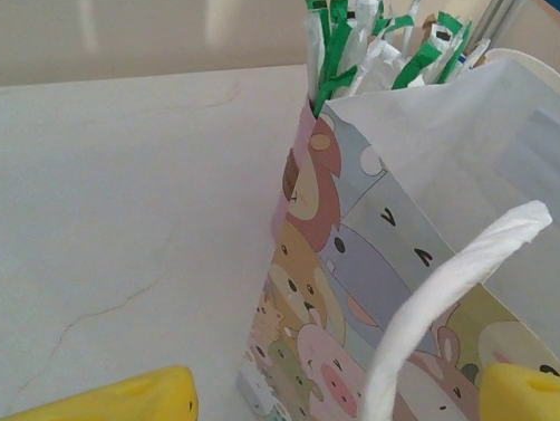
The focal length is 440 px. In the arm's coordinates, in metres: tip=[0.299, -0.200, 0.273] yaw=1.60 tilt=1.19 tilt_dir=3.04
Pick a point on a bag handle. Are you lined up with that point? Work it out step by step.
Bag handle: pixel (472, 266)
Going straight down, the gripper lands at: (338, 387)
Gap right in the picture ≈ 0.010 m
Gap up in the picture ≈ 0.006 m
Picture right, in the arm's axes = (cos(yaw), sin(yaw)) = (cos(1.60), sin(1.60)) = (-0.029, 1.000)
Picture up, in the arm's axes = (-sin(yaw), cos(yaw)) = (-1.000, -0.029)
Move = gap right × picture right + gap up × picture up = 0.010 × (-0.029, 1.000) + 0.006 × (-1.000, -0.029) = (-0.006, 0.010) m
Target = tip + move = (0.299, -0.200) + (-0.006, 0.010) = (0.293, -0.190) m
Distance to move = √((-0.006)² + 0.010²) = 0.012 m
Lined up (within 0.02 m)? 0.012 < 0.02, so yes
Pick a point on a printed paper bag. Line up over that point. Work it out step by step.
Printed paper bag: pixel (358, 246)
Going straight down, the gripper lands at: (338, 387)
Gap right in the picture ≈ 0.014 m
Gap up in the picture ≈ 0.057 m
Picture right, in the arm's axes = (cos(yaw), sin(yaw)) = (cos(1.60), sin(1.60)) = (-0.029, 1.000)
Picture up, in the arm's axes = (-sin(yaw), cos(yaw)) = (-1.000, -0.029)
Move = gap right × picture right + gap up × picture up = 0.014 × (-0.029, 1.000) + 0.057 × (-1.000, -0.029) = (-0.057, 0.012) m
Target = tip + move = (0.299, -0.200) + (-0.057, 0.012) = (0.242, -0.188) m
Distance to move = √((-0.057)² + 0.012²) = 0.058 m
Lined up already (within 0.02 m)? 0.058 ≥ 0.02, so no
